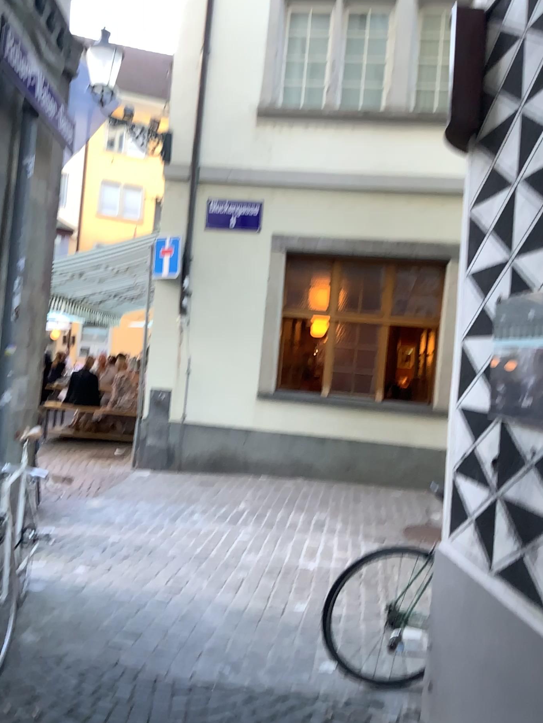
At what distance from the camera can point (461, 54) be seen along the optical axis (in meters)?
2.57

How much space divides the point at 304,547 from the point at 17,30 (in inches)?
152

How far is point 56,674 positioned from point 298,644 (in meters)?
1.21

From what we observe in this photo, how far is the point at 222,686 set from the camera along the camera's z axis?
2.77m

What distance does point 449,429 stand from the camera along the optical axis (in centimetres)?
254

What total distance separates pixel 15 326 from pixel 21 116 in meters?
1.10

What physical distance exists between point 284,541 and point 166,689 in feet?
7.79

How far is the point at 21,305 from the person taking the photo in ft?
11.0

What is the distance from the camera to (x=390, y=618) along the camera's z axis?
10.7ft

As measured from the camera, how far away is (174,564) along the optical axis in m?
4.39

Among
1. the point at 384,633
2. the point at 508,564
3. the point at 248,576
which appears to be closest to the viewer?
the point at 508,564

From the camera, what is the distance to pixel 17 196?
3298 mm

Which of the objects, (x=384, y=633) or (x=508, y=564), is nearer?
(x=508, y=564)

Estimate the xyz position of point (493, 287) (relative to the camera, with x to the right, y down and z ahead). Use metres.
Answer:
(0.79, -0.26, 2.22)

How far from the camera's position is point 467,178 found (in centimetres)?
257

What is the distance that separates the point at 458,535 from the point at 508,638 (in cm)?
53

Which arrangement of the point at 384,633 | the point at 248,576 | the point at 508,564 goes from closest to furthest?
the point at 508,564 < the point at 384,633 < the point at 248,576

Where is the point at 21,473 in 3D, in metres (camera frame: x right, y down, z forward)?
(-1.12, 0.50, 2.82)

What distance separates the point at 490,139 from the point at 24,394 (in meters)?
2.67

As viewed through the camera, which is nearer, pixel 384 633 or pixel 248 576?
pixel 384 633

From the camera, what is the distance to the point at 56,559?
167 inches

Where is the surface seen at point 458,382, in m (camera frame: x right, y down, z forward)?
(0.74, 0.08, 2.51)
